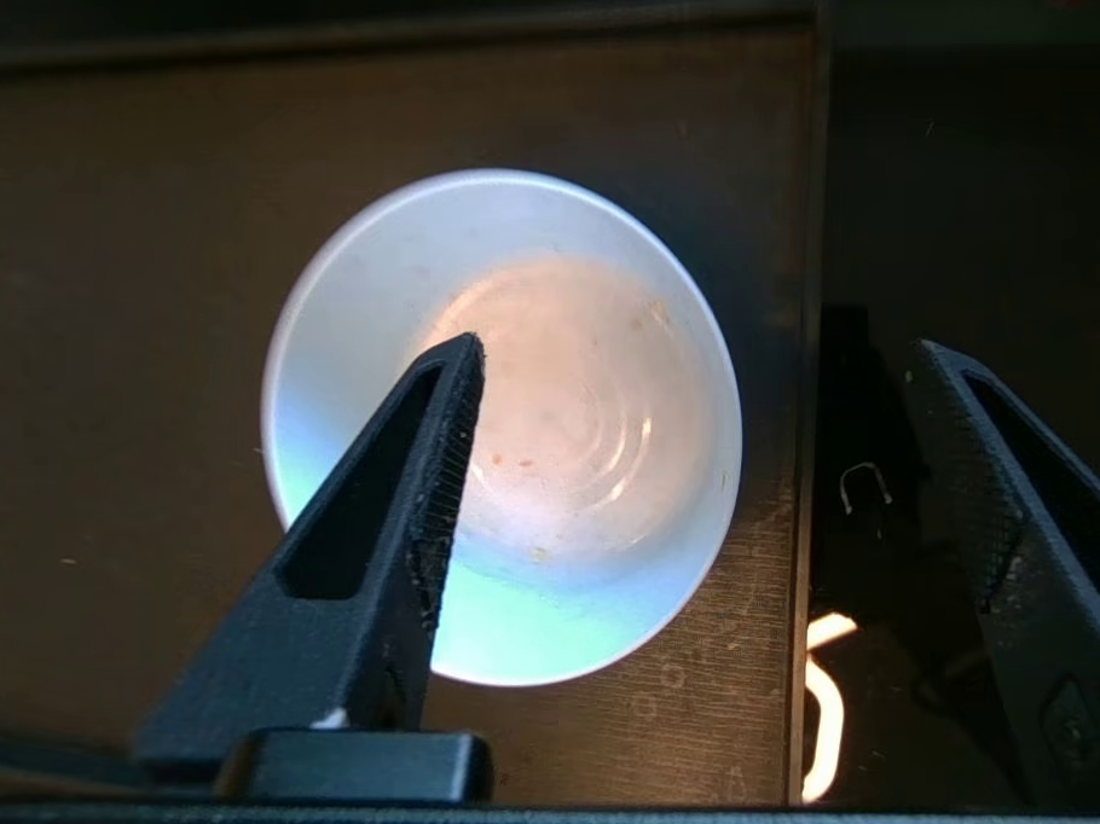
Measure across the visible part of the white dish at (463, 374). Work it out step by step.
Physical size ≈ 13.0 cm
Edges: (327, 242), (691, 595)
Size in the image = sqrt((691 - 327)^2 + (595 - 242)^2) = 507 px
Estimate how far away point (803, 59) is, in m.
0.210
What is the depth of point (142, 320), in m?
0.269
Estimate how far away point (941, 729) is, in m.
0.212
